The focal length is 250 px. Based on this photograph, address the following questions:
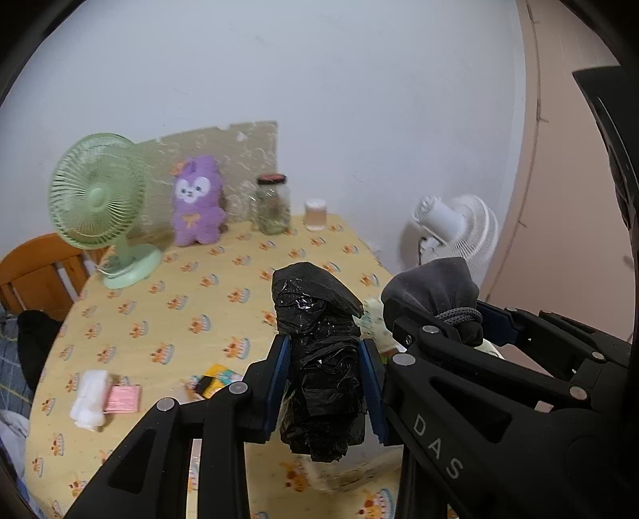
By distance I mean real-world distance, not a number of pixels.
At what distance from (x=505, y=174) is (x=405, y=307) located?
3.715ft

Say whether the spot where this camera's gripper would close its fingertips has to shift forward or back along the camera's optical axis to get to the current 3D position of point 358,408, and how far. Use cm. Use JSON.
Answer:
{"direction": "back", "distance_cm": 3.0}

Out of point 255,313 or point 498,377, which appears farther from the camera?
point 255,313

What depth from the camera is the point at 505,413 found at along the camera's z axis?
0.130ft

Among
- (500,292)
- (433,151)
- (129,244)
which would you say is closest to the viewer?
(129,244)

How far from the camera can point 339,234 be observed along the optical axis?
23.52 inches

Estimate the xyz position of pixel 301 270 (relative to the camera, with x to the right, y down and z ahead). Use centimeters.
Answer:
(-1.1, -0.4, 13.1)

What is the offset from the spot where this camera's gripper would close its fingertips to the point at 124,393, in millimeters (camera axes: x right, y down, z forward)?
(-254, 113, 83)

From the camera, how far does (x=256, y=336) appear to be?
12.95 inches

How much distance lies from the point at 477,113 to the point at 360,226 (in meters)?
0.664

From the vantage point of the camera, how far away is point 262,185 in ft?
1.721

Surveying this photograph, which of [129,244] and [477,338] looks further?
[129,244]

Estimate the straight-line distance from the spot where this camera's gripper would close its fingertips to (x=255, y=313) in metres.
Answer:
0.259

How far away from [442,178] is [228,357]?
2.841 feet

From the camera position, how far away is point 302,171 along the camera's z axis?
2.067 feet

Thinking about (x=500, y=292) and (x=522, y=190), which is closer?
(x=522, y=190)

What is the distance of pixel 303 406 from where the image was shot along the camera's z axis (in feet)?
0.326

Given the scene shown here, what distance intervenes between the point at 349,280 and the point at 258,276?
0.547ft

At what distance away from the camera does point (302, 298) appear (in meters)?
0.124

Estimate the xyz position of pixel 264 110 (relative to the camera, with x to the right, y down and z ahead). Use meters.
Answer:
(-0.147, -0.427, 0.505)

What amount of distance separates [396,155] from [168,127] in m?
0.662

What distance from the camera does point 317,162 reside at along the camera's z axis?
628mm

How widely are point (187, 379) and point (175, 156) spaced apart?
54.2 cm

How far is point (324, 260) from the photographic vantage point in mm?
496

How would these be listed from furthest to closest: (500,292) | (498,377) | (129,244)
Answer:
1. (500,292)
2. (129,244)
3. (498,377)

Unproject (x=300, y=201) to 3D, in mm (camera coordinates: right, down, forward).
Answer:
(-61, -222, 678)

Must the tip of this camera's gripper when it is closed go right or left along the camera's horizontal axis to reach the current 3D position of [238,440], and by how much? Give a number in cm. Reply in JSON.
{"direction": "left", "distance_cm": 2.3}
